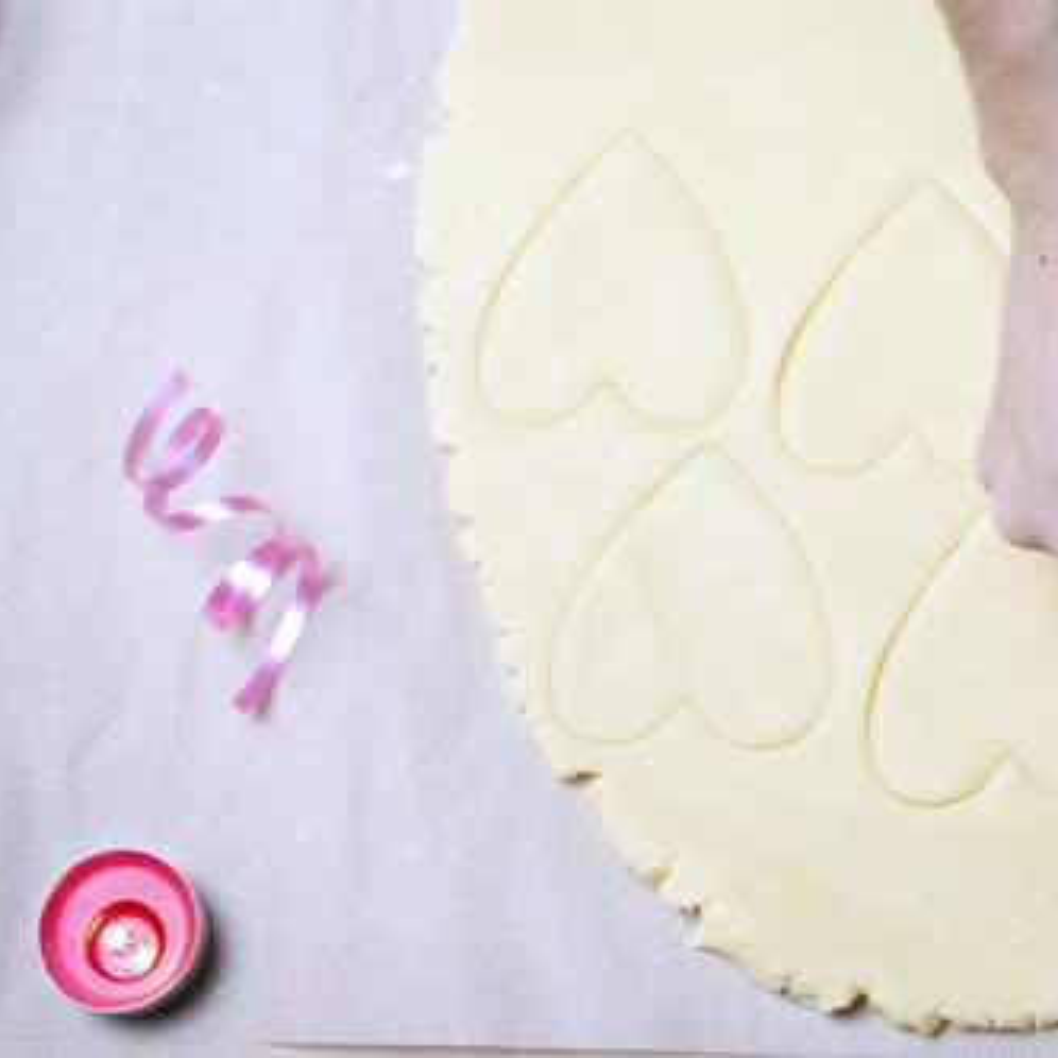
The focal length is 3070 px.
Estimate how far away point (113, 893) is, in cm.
71.3
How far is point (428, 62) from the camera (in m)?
0.78
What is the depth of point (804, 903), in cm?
68.8
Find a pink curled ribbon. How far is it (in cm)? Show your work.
Location: (202, 514)
Endpoints: (154, 396), (288, 658)
Size in the image = √((288 - 154)² + (658 - 396)²) = 294 px
True size ≈ 7.1 cm
Depth = focal length · true size / size in the image = 3070 · 7.1 / 294 = 74.1 cm
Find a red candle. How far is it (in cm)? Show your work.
Location: (122, 932)
Endpoints: (43, 951), (202, 916)
Size in the image = √((202 - 43)² + (951 - 916)²) = 163 px
True size ≈ 3.8 cm
Depth = focal length · true size / size in the image = 3070 · 3.8 / 163 = 71.6 cm
